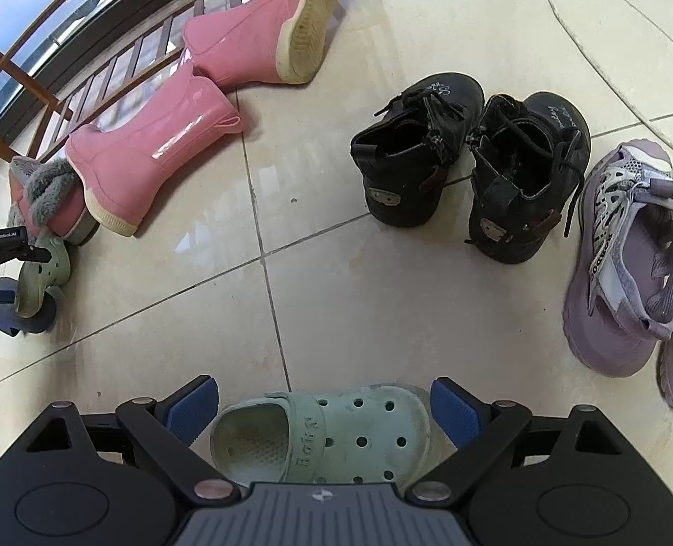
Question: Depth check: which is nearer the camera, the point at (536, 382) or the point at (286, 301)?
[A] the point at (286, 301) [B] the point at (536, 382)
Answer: B

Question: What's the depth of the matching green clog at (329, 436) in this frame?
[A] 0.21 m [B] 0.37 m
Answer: A

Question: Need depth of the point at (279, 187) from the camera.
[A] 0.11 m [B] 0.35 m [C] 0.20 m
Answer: B

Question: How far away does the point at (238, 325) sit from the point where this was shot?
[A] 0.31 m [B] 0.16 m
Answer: A

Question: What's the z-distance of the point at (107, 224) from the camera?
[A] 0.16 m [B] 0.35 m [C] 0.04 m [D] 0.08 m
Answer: B

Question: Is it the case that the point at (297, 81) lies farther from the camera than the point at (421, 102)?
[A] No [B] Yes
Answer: B

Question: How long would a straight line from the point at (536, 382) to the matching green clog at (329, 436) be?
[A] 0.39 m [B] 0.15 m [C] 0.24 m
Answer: B

